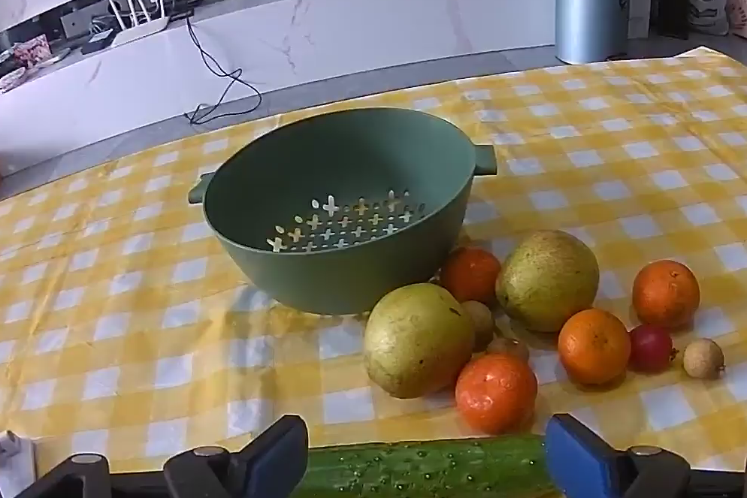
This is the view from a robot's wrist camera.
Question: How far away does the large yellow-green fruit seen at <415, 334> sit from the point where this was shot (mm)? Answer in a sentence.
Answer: The large yellow-green fruit seen at <415, 334> sits 305mm from the camera.

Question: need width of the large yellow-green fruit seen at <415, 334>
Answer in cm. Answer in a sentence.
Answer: A gripper closing on the large yellow-green fruit seen at <415, 334> needs an opening of about 6.1cm.

